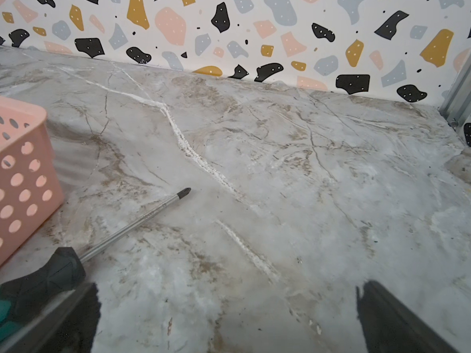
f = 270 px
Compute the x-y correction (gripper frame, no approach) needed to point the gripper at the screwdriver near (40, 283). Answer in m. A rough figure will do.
0.12 m to the left / 0.07 m down
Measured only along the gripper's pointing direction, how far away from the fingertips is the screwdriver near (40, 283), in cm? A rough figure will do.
6 cm
